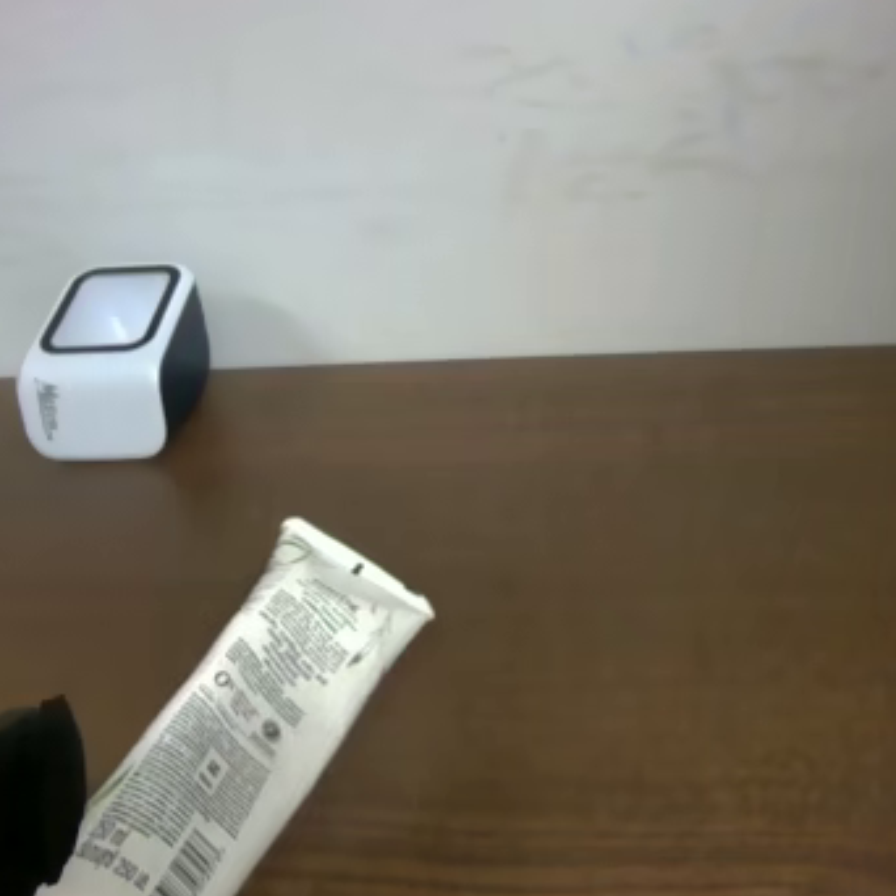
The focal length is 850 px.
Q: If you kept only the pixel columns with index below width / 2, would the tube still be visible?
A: yes
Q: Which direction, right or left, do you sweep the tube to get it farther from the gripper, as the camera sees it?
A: left
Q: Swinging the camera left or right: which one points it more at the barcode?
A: left
